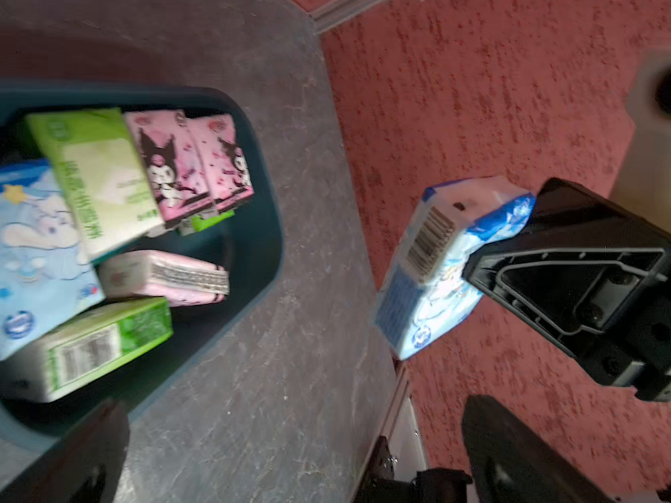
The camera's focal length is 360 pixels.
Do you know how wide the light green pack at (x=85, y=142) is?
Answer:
4.6 cm
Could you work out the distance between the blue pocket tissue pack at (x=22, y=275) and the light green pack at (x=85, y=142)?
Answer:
7.4 cm
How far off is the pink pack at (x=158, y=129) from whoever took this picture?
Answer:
23.7 cm
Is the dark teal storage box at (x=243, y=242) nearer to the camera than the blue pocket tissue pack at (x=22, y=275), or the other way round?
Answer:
the blue pocket tissue pack
